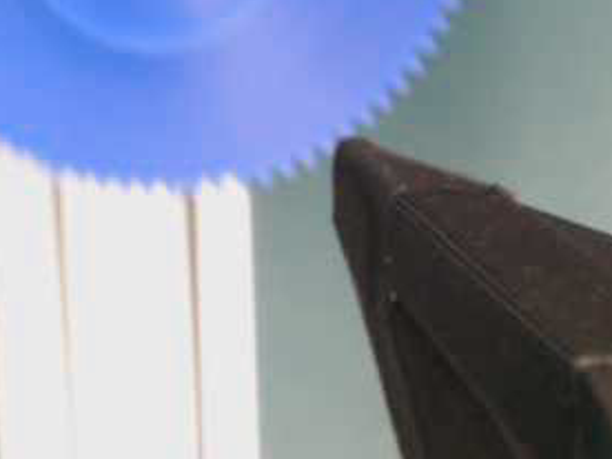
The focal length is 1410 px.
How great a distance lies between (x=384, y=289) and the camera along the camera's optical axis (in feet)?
0.491

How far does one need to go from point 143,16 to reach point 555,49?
111 mm

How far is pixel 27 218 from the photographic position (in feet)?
1.094

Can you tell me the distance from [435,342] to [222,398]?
21.8 cm

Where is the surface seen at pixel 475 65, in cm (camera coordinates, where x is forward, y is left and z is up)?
(33.2, -3.9, 3.8)

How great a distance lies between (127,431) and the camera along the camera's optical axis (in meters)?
0.353

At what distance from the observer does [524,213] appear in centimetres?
13.4

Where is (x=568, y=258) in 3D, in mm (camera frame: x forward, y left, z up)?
(121, -22, -2)

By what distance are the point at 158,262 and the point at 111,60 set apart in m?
0.076

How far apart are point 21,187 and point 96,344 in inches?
1.72

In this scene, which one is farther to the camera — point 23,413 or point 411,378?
point 23,413

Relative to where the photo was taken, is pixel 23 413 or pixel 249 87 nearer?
pixel 249 87

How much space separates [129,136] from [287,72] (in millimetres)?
34

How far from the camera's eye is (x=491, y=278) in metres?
0.119

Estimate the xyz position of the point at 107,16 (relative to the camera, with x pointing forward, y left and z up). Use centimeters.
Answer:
(26.3, 3.7, 4.0)

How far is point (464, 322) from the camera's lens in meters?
0.126

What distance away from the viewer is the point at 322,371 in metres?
0.355

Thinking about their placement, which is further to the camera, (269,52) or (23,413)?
(23,413)

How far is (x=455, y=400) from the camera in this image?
0.140m

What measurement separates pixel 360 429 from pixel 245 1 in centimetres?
13.6

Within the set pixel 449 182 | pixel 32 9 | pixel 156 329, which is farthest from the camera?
pixel 156 329

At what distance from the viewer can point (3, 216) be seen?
333 millimetres

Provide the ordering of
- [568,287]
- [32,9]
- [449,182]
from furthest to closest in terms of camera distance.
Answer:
[32,9], [449,182], [568,287]
